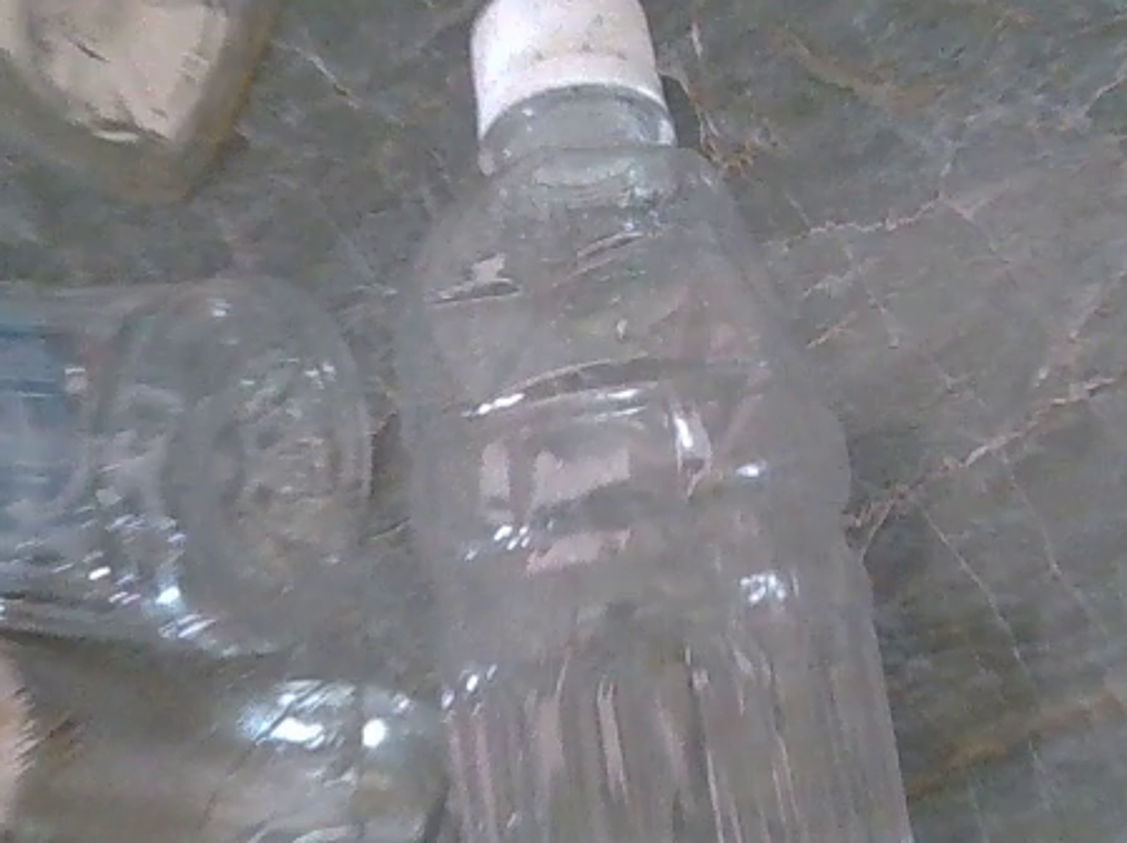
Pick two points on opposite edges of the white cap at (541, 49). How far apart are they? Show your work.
Actual size ≈ 2.8 cm
Edges: (472, 61), (648, 32)
Size in pixels = √((648 − 472)² + (61 − 32)²) = 178 px
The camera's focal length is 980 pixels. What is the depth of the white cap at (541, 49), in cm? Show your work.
Depth = focal length × actual size / size in pixels = 980 × 2.8 / 178 = 15.4 cm
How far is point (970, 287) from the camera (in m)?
0.170
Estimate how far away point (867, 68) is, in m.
0.170
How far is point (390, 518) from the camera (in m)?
0.197
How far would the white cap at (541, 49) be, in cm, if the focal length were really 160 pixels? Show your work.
Depth = focal length × actual size / size in pixels = 160 × 2.8 / 178 = 2.5 cm
